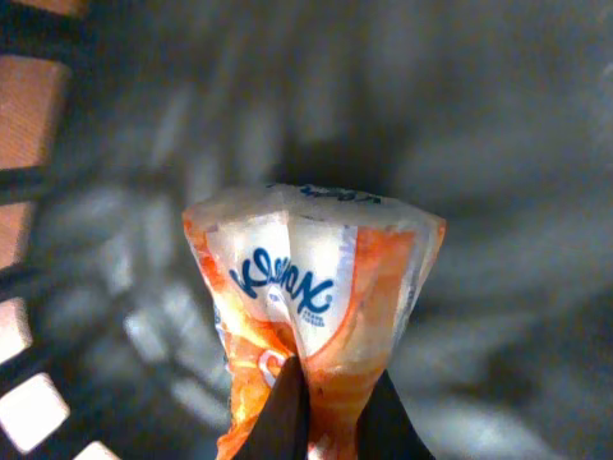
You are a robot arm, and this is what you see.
The photo places the point at (208, 50) at a depth of 10.0 centimetres.
The photo places the point at (27, 132) at a depth of 9.7 centimetres.
The photo places the point at (489, 101) at a depth of 8.4 centimetres.
The photo places the point at (328, 343) at a depth of 7.4 centimetres.
